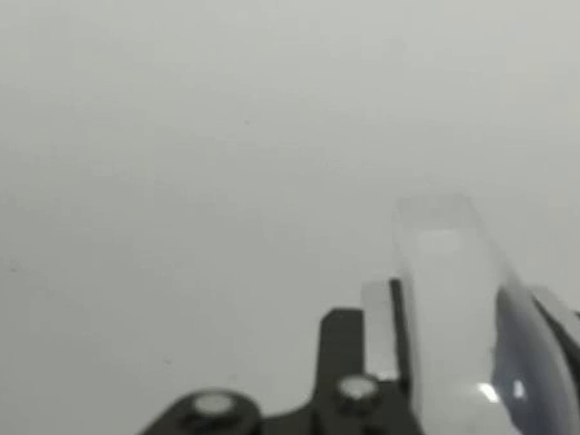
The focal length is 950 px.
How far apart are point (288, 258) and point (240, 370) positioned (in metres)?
0.109

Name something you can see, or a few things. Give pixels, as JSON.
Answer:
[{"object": "clear jar", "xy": [444, 324]}]

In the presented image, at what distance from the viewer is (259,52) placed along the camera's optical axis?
0.827 m

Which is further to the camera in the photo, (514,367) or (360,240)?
(360,240)

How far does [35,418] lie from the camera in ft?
3.026

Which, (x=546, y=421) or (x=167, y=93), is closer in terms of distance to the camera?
(x=546, y=421)

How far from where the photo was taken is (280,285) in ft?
2.672

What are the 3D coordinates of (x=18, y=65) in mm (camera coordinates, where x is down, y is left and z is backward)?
(-150, 268, -940)

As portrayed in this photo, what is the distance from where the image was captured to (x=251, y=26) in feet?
2.725

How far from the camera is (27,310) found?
929 millimetres

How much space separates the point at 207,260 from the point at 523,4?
0.342 metres

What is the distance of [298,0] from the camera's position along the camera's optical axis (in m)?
0.812

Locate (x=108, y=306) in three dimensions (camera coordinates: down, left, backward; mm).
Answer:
(84, 171, -888)

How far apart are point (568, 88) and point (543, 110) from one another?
2.4 cm

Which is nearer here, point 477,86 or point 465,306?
point 465,306

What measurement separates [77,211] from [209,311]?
0.172m

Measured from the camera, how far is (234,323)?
831mm

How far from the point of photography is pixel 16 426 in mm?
932
